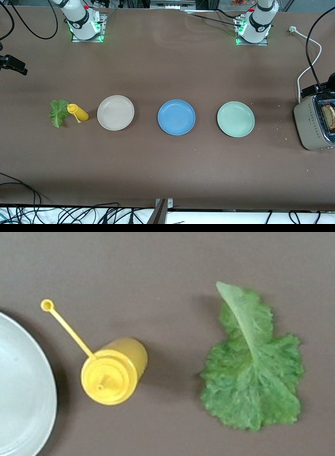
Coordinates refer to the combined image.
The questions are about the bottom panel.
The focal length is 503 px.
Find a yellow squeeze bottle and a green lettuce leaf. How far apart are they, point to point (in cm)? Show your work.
Yellow squeeze bottle: pixel (113, 372), depth ≈ 41.5 cm
Green lettuce leaf: pixel (252, 367), depth ≈ 54.0 cm
Gap across the image ≈ 12.9 cm
Depth gap = 54.0 - 41.5 = 12.5 cm
Total distance = √(gap across the image² + depth gap²) = √(12.9² + 12.5²) = 18.0 cm
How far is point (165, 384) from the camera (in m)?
0.569
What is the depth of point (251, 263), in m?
0.538
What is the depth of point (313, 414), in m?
0.576
